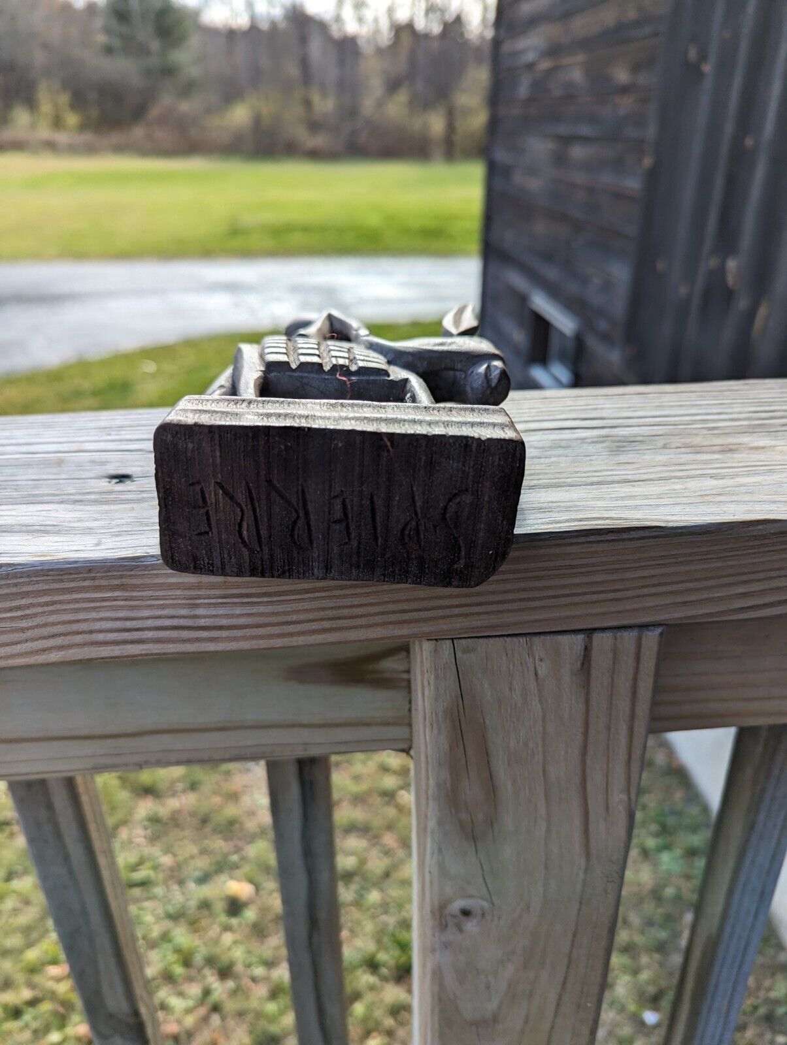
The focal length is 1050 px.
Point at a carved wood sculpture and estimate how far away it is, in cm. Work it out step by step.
Position in the image: (346, 460)
Edges: (157, 482), (521, 441)
Size in the image = √((521 - 157)² + (482 - 441)²) = 366 px
True size ≈ 12.3 cm
Depth = focal length × true size / size in the image = 1050 × 12.3 / 366 = 35.3 cm
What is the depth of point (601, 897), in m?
0.474
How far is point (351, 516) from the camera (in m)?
0.351
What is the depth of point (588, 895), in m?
0.474
